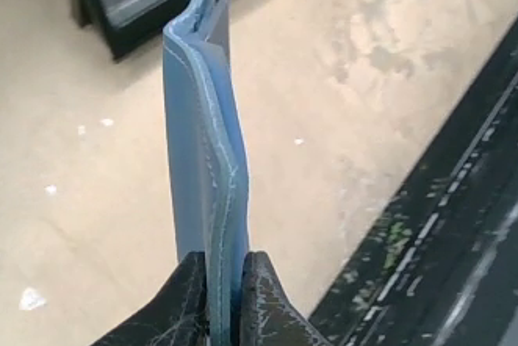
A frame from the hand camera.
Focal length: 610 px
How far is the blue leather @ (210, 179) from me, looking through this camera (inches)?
4.6
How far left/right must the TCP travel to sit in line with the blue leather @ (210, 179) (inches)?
0.1 to the left
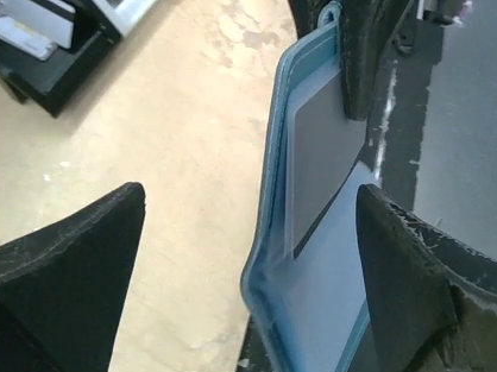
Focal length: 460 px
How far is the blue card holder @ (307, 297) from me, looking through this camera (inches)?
6.7
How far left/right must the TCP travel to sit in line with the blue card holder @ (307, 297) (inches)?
0.8 to the right
